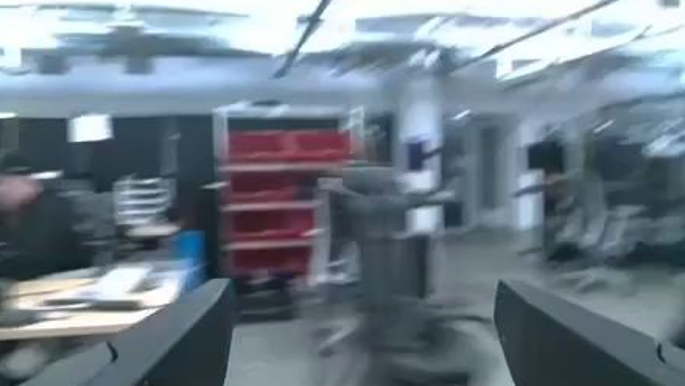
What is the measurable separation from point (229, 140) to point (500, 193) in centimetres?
239.0

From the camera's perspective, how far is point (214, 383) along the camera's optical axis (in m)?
0.091

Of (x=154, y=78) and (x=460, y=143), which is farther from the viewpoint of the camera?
(x=460, y=143)

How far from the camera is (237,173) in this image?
366.8cm

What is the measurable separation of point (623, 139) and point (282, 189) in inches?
114.39

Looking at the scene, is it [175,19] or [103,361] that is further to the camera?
[175,19]

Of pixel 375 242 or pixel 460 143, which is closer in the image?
pixel 375 242

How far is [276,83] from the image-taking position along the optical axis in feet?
13.945

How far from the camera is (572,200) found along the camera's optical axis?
4424 millimetres

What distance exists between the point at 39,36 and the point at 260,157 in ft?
6.393

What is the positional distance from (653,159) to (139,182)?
412.2 centimetres

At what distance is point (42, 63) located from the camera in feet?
12.496

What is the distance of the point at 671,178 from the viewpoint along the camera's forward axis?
4229 mm

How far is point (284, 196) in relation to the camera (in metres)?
3.720

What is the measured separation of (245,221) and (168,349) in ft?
11.922

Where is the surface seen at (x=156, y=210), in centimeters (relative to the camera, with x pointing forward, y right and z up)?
(364.1, -136.8, -13.2)

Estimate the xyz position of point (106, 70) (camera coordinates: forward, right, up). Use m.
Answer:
(3.934, -1.867, 0.965)

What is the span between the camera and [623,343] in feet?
0.247

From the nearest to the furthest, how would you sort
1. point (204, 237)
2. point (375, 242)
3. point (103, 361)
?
point (103, 361) → point (375, 242) → point (204, 237)

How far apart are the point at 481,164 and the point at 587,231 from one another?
3.479ft

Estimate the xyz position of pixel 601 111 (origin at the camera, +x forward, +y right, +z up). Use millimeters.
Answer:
(4394, 2202, 692)

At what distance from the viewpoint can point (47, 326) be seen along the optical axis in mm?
1387

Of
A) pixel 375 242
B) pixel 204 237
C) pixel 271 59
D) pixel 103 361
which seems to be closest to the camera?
pixel 103 361
